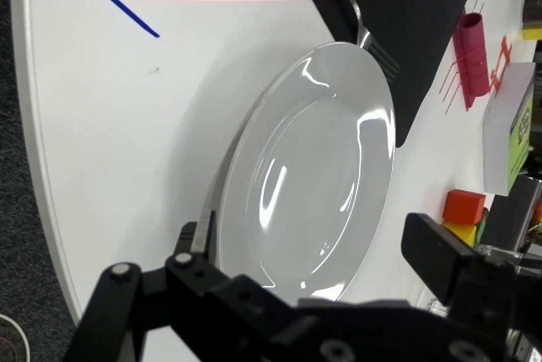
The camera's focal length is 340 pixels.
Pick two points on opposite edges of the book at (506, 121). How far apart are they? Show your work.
Real size ≈ 30.1 cm
Edges: (501, 195), (511, 63)
Apparent size = √((511 − 501)² + (195 − 63)²) = 132 px
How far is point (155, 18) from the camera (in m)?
0.173
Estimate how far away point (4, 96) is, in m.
0.736
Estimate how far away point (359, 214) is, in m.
0.355
